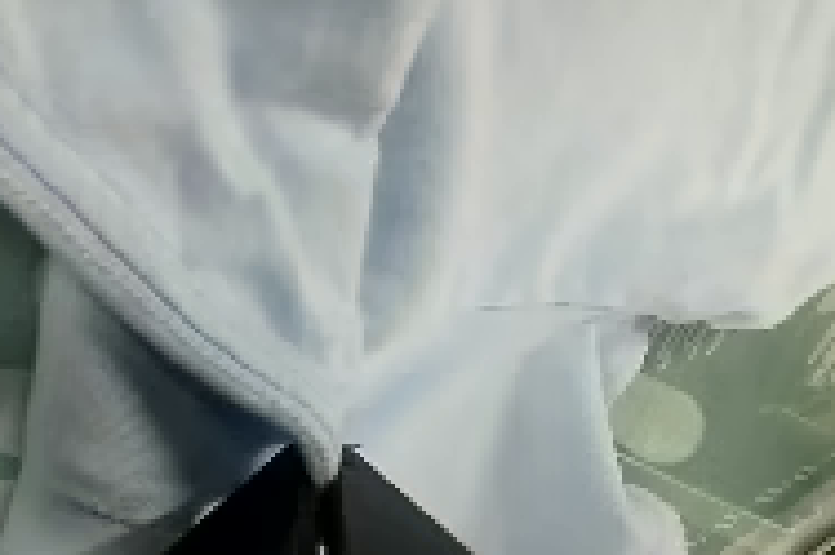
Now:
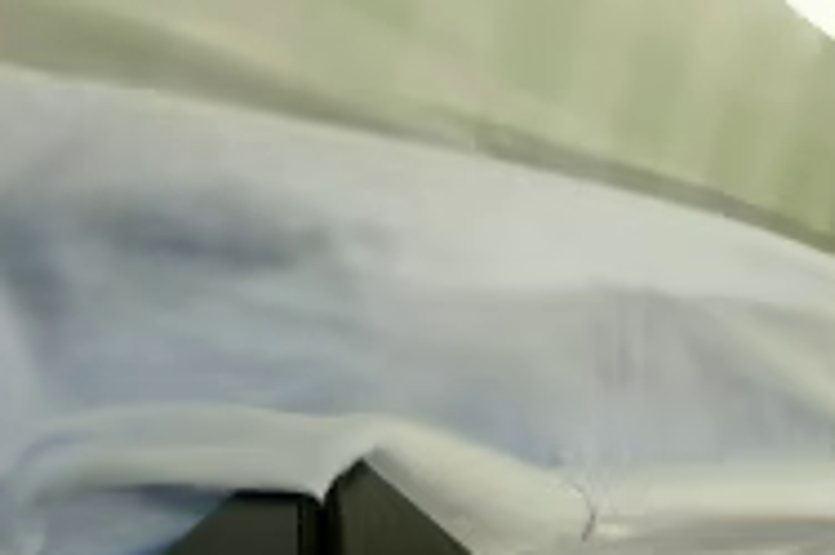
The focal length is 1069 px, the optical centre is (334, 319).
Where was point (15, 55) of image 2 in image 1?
out of view
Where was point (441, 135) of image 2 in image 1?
out of view
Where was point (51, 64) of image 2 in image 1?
out of view
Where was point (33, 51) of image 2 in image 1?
out of view
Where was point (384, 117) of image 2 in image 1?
out of view
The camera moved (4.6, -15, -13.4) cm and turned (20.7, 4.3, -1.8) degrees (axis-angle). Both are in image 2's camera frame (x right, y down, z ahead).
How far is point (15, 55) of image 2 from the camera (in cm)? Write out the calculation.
Match in image 1: out of view, so can't triangulate
Estimated depth ≈ 21.8 cm
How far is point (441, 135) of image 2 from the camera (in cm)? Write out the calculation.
Match in image 1: out of view, so can't triangulate
Estimated depth ≈ 31.4 cm
